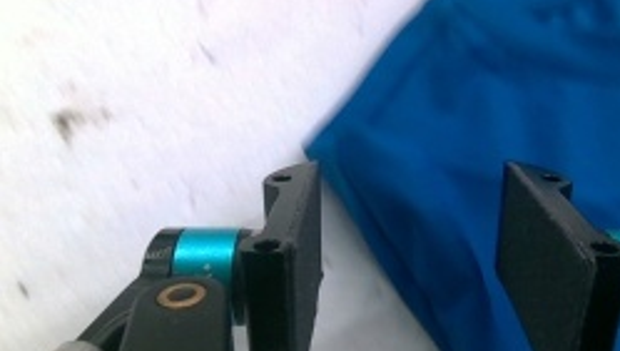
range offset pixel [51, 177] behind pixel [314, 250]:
3.9 centimetres.
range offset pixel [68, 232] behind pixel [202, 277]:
5.1 centimetres.
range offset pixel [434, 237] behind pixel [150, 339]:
6.2 centimetres.
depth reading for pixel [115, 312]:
7.6 centimetres.
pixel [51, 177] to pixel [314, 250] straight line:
7.4 centimetres.
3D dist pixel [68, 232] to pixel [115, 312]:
5.7 centimetres.
